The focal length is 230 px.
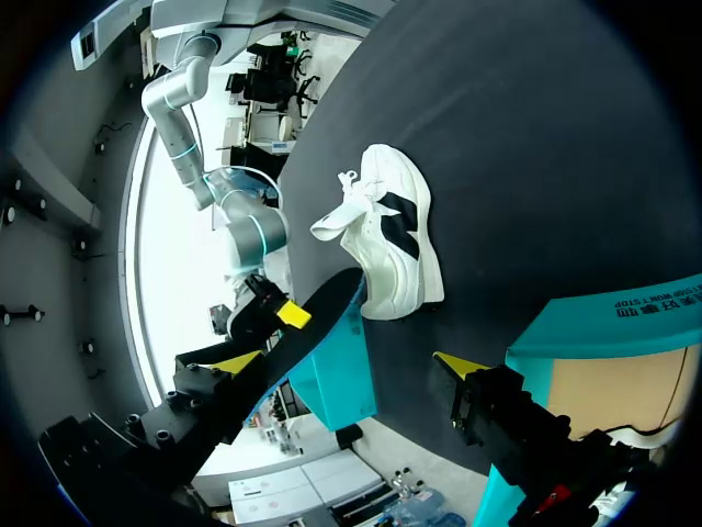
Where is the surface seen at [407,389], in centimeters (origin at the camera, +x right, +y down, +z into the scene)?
(11.9, 24.3, 41.5)

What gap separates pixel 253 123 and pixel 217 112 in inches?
32.54

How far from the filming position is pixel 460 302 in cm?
30.2

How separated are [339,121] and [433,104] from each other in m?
0.328

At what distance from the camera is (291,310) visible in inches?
11.08

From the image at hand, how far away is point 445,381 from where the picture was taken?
0.081 meters

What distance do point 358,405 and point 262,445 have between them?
11.097 feet

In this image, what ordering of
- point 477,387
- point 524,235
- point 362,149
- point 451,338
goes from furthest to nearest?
point 362,149 → point 451,338 → point 524,235 → point 477,387

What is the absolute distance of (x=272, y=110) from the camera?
8.201 ft

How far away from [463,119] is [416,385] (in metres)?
0.459

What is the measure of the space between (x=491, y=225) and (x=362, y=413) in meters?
0.512

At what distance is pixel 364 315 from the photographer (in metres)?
0.323

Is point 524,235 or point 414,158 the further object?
point 414,158

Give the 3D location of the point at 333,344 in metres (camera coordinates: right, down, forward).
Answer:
(-0.033, 0.167, 0.498)

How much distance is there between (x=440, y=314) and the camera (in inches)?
13.25

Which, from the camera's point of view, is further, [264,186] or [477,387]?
[264,186]

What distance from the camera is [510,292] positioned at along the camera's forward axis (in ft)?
0.761

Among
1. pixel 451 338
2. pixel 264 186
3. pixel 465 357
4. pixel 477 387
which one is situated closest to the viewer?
pixel 477 387

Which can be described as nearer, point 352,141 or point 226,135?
point 352,141

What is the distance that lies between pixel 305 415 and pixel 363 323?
2.588 meters

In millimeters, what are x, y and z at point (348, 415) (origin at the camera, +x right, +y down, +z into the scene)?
(-1, 356, 485)

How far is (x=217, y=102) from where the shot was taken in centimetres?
292.5

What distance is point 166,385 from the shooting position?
221.1cm
